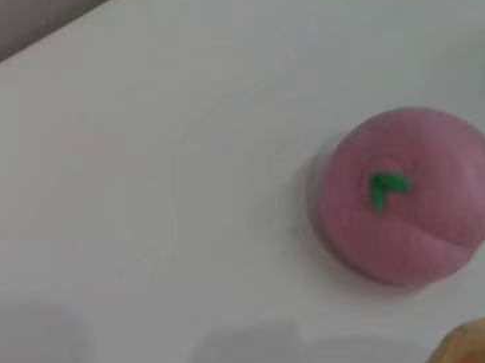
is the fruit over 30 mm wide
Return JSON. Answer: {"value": true}
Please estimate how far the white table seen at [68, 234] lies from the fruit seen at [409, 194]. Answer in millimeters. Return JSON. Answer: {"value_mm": 122}
